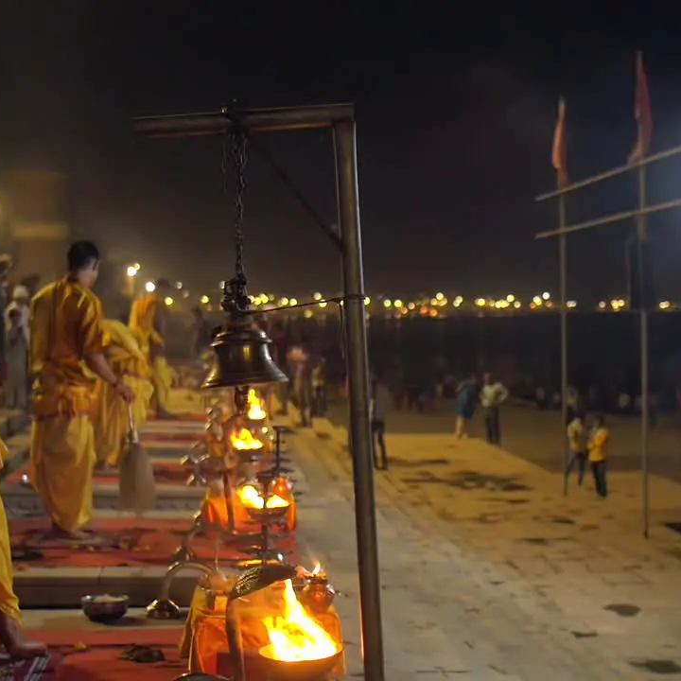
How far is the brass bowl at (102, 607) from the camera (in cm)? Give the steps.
Edge pixels: (81, 607), (128, 607)
True span ≈ 27.2 cm
Apparent span = 128 − 81 = 47 px
Focal length ≈ 1240 px
Depth = focal length × true span ÷ apparent span = 1240 × 27.2 ÷ 47 = 717.6 cm
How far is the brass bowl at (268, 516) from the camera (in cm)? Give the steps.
Edge pixels: (247, 512), (290, 509)
True span ≈ 30.3 cm
Apparent span = √((290 − 247)² + (512 − 509)²) = 43 px
Depth = focal length × true span ÷ apparent span = 1240 × 30.3 ÷ 43 = 873.8 cm
